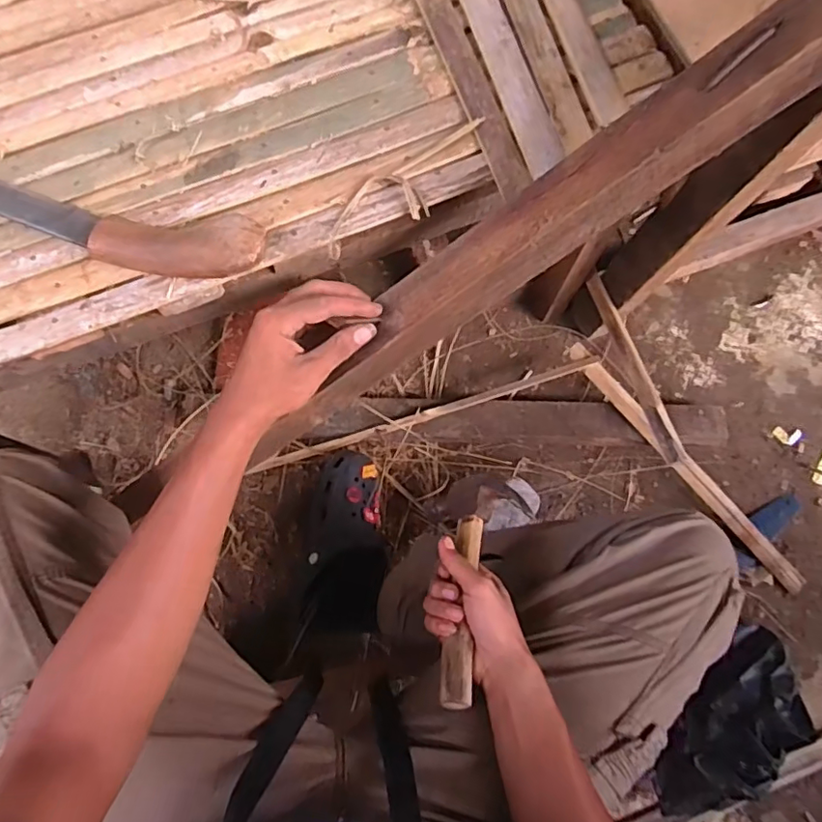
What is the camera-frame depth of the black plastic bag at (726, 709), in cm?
72.8
